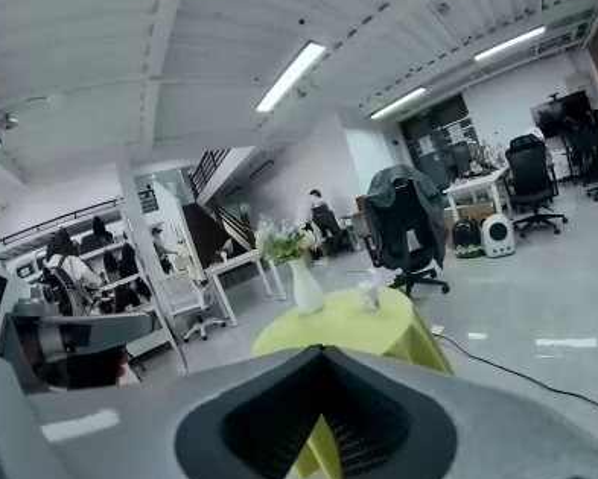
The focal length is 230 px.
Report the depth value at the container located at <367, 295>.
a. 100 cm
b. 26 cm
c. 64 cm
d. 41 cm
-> c.
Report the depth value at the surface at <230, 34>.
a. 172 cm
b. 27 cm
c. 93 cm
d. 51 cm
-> a.
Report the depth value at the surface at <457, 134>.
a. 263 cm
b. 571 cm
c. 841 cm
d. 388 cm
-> d.
